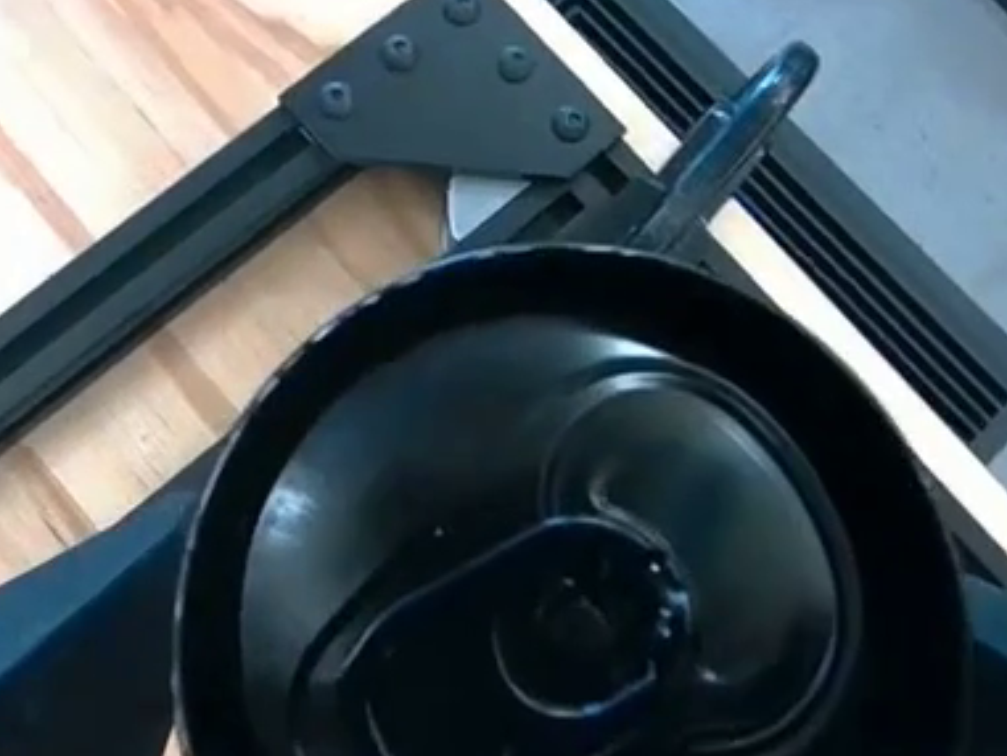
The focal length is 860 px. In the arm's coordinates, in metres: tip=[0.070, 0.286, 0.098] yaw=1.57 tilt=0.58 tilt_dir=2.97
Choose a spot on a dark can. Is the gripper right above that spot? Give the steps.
Dark can: pixel (564, 556)
Spot straight below the gripper: (477, 530)
Gap right in the picture ~ 0.001 m
Gap up in the picture ~ -0.004 m
Picture right, in the arm's axes = (cos(yaw), sin(yaw)) = (cos(1.57), sin(1.57)) = (0.001, 1.000)
Picture up, in the arm's axes = (-sin(yaw), cos(yaw)) = (-1.000, 0.001)
Move = gap right * picture right + gap up * picture up = 0.001 * (0.001, 1.000) + (-0.004) * (-1.000, 0.001) = (0.004, 0.001) m
Target = tip + move = (0.070, 0.286) + (0.004, 0.001) = (0.074, 0.287) m
Distance to move = sqrt(0.004**2 + 0.001**2) = 0.004 m
Lined up (within 0.02 m)? 0.004 < 0.02, so yes
